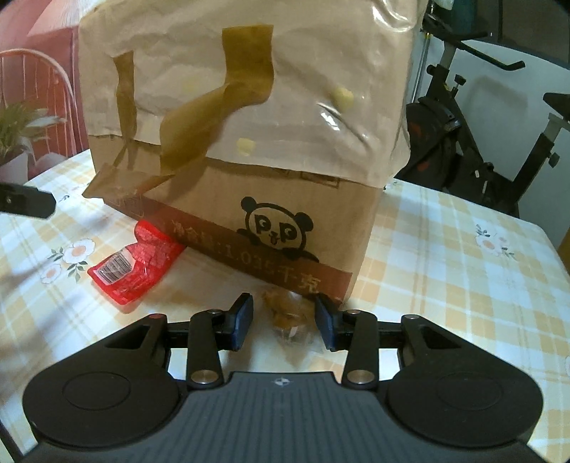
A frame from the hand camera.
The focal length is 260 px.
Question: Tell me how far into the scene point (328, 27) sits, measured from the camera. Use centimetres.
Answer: Around 8.3 cm

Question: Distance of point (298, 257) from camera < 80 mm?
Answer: No

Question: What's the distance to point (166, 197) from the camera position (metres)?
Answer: Around 0.192 m

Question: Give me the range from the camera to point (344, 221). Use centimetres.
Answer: Around 13.3 cm

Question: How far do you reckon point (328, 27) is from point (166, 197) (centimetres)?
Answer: Around 16.4 cm

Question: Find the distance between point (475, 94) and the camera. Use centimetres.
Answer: Around 92.9 cm

